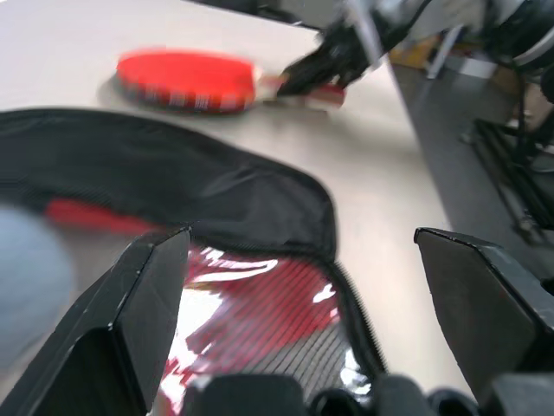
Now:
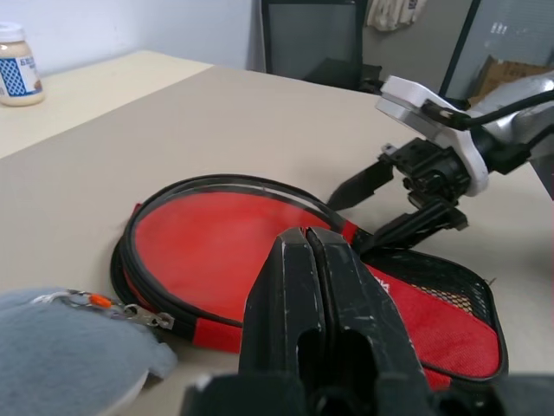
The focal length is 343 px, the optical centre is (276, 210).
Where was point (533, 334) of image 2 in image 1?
[377, 212]
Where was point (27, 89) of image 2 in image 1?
out of view
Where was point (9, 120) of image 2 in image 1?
out of view
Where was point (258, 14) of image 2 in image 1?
out of view
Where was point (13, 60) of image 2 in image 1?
out of view
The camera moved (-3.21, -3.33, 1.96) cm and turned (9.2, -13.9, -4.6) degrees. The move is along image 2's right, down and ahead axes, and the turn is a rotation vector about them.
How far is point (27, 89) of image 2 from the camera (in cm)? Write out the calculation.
Match in image 1: out of view, so can't triangulate
Depth ≈ 47.5 cm
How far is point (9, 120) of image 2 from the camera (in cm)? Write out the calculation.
Match in image 1: out of view, so can't triangulate
Depth ≈ 44.8 cm
